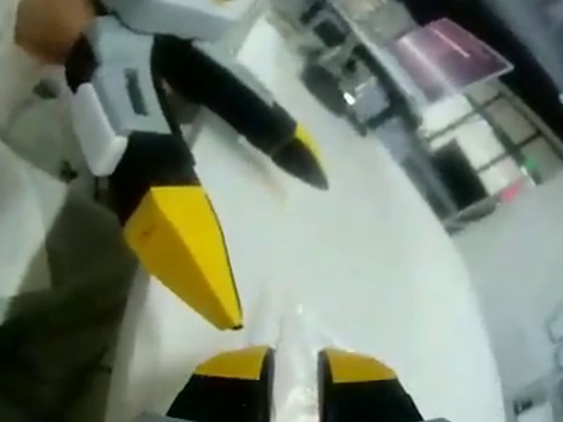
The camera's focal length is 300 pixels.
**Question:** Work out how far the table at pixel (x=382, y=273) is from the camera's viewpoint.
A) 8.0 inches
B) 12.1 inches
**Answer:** B

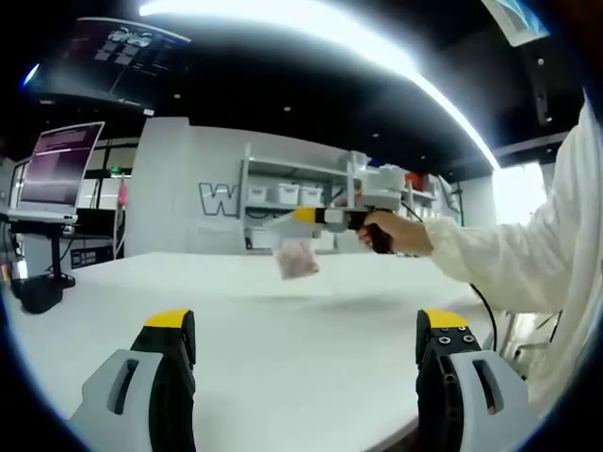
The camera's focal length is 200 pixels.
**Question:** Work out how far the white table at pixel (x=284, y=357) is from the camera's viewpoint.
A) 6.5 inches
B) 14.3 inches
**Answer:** A

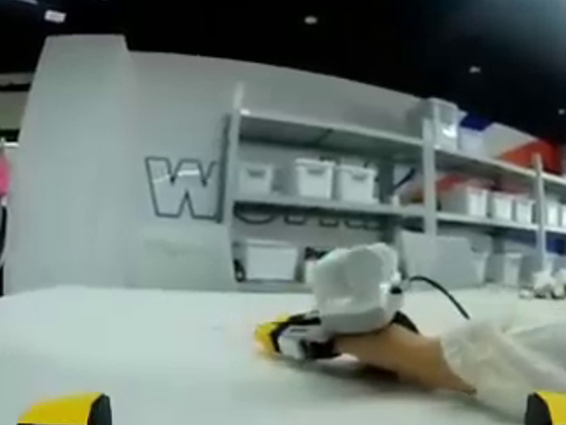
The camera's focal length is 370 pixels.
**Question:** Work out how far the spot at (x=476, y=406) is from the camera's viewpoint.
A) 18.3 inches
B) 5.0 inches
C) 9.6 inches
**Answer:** C

